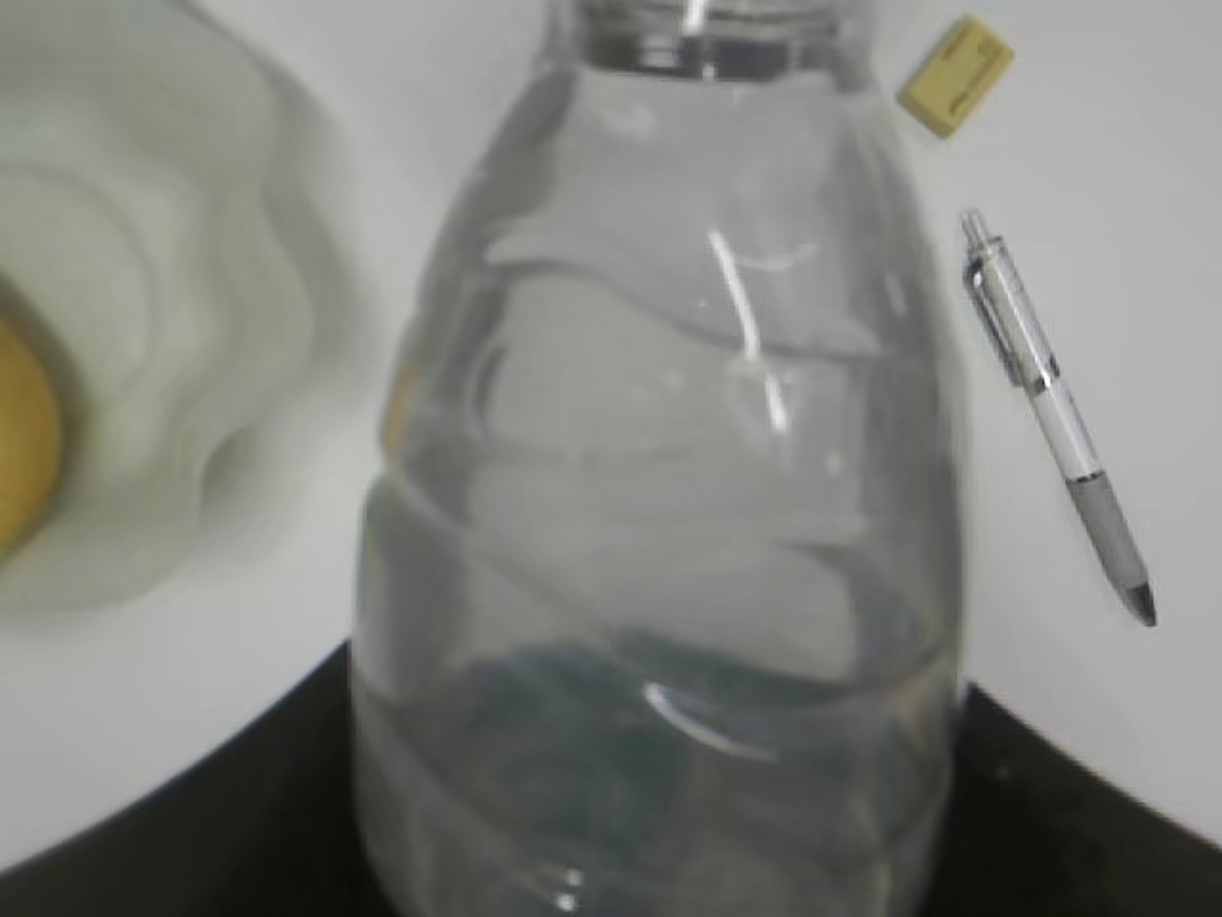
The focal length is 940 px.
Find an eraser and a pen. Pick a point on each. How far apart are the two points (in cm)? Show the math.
Eraser: pixel (969, 62), depth ≈ 31.1 cm
Pen: pixel (1003, 304), depth ≈ 31.1 cm
Gap in the image plane ≈ 8.0 cm
Depth gap = 31.1 − 31.1 = 0.0 cm
Total distance = √(gap in the image plane² + depth gap²) = √(8.0² + 0.0²) = 8.0 cm
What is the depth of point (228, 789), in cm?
7.7
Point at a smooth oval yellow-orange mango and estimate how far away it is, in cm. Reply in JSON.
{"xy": [31, 421], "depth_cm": 28.2}
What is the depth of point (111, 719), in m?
0.310
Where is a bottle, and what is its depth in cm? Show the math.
Position in the image: (646, 482)
Edges: (386, 458), (955, 458)
Apparent size = 955 − 386 = 569 px
Real size ≈ 19.2 cm
Depth = focal length × real size ÷ apparent size = 940 × 19.2 ÷ 569 = 31.7 cm
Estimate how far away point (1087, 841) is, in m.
0.070
